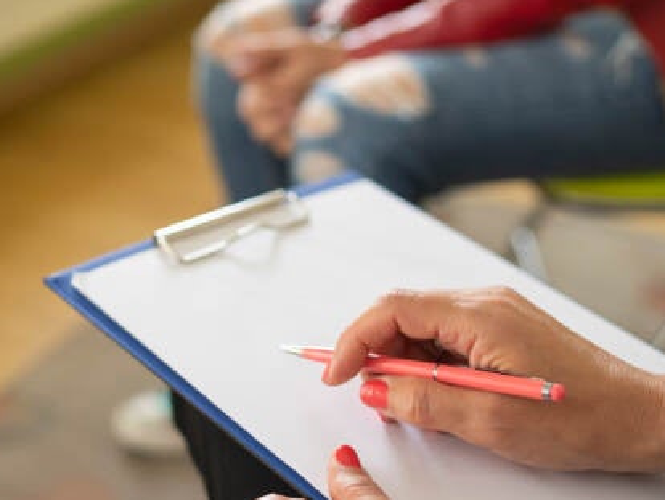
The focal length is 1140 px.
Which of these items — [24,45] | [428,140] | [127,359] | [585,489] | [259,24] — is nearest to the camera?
[585,489]

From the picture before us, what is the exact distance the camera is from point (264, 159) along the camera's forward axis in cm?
127

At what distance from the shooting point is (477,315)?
23.2 inches

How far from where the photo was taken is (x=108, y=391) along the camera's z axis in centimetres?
164

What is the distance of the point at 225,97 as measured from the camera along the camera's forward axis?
4.19 feet

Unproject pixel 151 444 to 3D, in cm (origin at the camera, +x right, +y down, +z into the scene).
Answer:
(-24, 26, 151)

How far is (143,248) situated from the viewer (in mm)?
708

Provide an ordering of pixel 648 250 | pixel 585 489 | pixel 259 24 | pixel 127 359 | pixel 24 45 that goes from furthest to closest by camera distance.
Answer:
pixel 24 45
pixel 648 250
pixel 127 359
pixel 259 24
pixel 585 489

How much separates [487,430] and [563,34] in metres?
0.66

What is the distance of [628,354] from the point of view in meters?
0.68

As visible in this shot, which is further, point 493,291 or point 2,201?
point 2,201

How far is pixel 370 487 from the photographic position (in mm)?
546

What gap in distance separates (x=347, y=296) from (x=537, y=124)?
0.47 metres

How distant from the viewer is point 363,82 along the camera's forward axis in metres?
1.08

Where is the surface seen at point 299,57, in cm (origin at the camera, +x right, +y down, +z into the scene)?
(-3, -20, 116)

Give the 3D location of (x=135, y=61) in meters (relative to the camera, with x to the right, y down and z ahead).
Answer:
(-0.47, -0.45, 2.66)

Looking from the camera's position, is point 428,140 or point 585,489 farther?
point 428,140

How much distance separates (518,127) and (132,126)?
4.65 ft

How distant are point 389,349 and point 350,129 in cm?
47

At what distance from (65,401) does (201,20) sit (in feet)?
5.01

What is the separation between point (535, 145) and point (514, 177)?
0.19 feet

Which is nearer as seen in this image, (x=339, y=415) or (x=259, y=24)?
(x=339, y=415)

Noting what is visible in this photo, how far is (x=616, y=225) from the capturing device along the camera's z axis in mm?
2084
